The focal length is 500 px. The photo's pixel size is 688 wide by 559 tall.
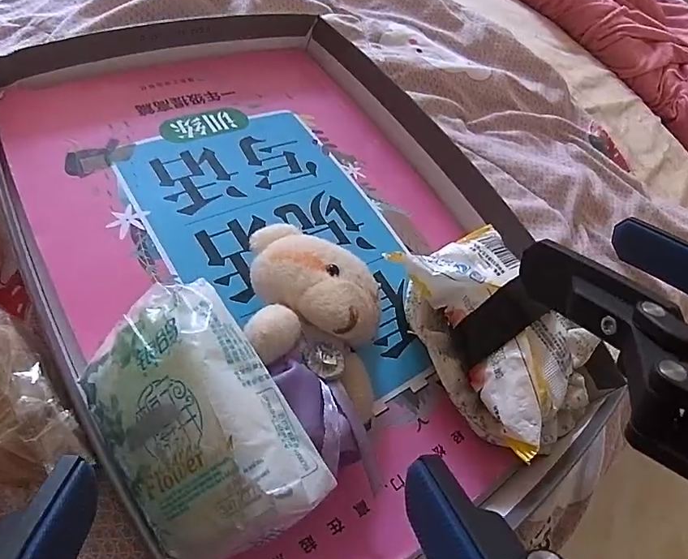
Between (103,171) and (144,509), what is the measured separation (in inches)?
6.17

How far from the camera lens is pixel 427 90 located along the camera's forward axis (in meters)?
0.364

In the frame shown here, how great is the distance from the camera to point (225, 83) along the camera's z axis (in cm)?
27.7

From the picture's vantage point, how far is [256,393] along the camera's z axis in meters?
0.135

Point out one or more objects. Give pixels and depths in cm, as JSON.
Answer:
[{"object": "shallow tray", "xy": [145, 42], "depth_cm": 25.1}, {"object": "teddy bear", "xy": [316, 306], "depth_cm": 17.1}, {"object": "tissue pack", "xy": [202, 411], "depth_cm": 12.7}, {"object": "pink book", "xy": [260, 152], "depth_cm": 25.5}]

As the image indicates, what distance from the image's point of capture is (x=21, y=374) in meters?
0.125

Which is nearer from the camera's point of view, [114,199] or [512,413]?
[512,413]

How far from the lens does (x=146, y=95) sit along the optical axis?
0.812 ft

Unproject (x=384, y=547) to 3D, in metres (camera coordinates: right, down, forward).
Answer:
(0.019, 0.099, 0.167)

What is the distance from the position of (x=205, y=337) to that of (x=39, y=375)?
5.5cm

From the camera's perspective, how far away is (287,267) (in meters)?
0.177

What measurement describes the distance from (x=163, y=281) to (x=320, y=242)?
0.066 m

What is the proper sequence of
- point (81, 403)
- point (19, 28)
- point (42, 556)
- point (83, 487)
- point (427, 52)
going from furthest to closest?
point (427, 52)
point (19, 28)
point (81, 403)
point (83, 487)
point (42, 556)

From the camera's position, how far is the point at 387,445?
0.632ft

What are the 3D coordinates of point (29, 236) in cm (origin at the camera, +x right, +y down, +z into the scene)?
(-13.0, -2.1, 17.9)

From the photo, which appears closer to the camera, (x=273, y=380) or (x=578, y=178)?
(x=273, y=380)

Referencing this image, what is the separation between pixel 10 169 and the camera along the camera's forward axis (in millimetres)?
191

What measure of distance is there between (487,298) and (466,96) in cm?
23.7
